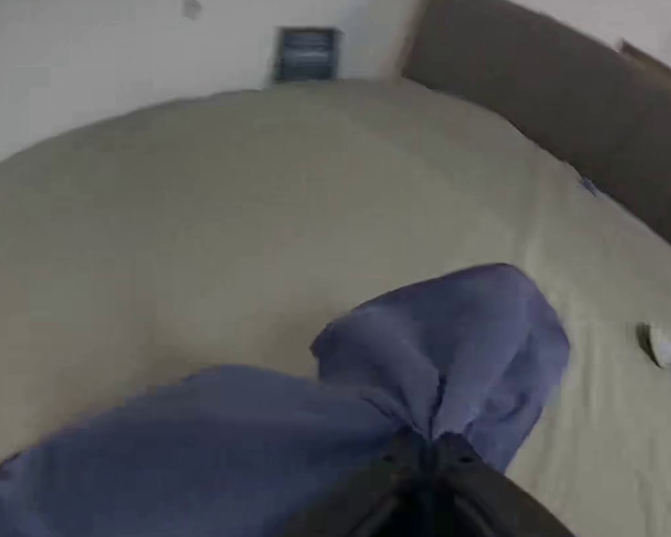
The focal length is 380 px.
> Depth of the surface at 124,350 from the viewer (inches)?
approx. 11.6in
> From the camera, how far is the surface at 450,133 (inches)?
approx. 25.7in
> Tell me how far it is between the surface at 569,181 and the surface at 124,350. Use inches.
approx. 28.9in
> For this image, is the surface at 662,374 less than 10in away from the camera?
no
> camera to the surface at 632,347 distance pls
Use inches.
approx. 14.9in
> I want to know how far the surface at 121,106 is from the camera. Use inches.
approx. 24.5in
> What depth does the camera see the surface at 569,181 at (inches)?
approx. 23.8in
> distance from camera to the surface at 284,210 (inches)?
approx. 17.5in
